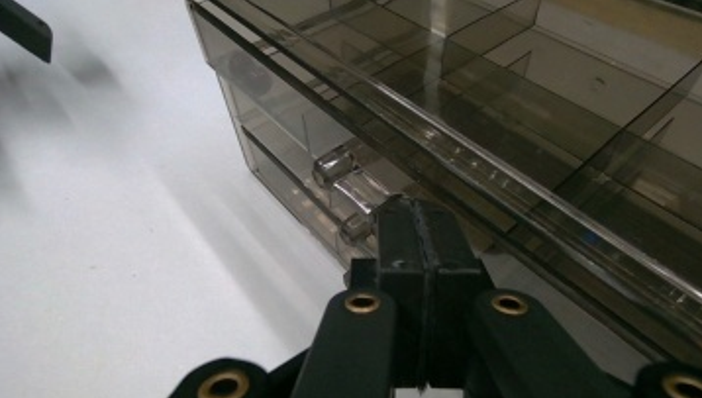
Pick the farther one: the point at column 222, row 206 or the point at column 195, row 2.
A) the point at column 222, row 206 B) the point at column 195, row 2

A)

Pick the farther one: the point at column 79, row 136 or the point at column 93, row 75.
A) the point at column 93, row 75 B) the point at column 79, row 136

A)

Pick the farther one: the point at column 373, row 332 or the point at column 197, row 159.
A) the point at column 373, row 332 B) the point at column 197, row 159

B)

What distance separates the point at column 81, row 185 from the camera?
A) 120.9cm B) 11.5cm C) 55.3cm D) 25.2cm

D)

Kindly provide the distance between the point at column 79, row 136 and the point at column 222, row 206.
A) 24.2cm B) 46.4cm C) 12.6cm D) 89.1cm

C)

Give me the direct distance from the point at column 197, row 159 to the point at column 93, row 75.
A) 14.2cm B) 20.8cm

A)

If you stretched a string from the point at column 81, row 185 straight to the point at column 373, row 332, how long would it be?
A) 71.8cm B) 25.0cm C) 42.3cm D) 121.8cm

B)

